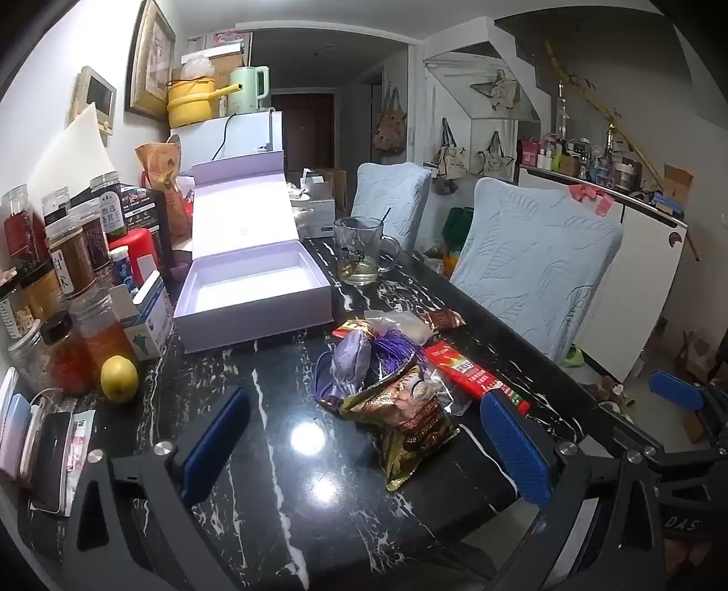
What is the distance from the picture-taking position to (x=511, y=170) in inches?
85.66

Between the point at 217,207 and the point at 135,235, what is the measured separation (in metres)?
0.218

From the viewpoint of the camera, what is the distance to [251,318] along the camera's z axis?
0.346 metres

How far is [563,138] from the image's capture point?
131.4 centimetres

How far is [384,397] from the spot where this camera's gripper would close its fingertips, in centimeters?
8.1

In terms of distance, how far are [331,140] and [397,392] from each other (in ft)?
13.753

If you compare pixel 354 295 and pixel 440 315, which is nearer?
pixel 440 315

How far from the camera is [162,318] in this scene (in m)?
0.347

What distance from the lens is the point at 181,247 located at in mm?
505

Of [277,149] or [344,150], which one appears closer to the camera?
[277,149]

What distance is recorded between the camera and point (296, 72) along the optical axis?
2300 mm

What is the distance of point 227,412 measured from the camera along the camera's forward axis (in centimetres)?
8.6

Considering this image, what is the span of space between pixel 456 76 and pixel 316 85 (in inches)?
86.23

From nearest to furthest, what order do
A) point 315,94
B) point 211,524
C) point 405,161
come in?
point 211,524 → point 405,161 → point 315,94

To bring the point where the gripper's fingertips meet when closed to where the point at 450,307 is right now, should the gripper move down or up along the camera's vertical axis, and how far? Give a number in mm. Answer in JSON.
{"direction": "up", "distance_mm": 35}

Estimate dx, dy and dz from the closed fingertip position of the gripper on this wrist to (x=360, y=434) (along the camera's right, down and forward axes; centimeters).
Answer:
(-0.2, 8.3, 11.0)

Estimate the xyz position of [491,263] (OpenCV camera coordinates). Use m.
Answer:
(0.337, -0.114, 0.670)

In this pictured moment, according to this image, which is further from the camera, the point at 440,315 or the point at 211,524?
the point at 440,315

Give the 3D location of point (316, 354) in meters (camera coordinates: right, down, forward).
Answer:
(-0.056, 0.058, 0.339)

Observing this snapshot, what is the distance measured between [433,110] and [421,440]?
236.7 cm

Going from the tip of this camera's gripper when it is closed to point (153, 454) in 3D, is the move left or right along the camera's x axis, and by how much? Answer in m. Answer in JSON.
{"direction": "left", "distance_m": 0.061}

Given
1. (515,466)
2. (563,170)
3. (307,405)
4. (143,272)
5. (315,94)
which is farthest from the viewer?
(315,94)

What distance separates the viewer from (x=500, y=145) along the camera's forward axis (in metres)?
2.091

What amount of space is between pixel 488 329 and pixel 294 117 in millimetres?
4082

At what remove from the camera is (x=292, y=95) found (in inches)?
118.29

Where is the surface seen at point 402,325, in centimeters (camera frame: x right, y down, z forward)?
(4.5, 2.1, 31.7)

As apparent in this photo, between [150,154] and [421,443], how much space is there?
695 millimetres
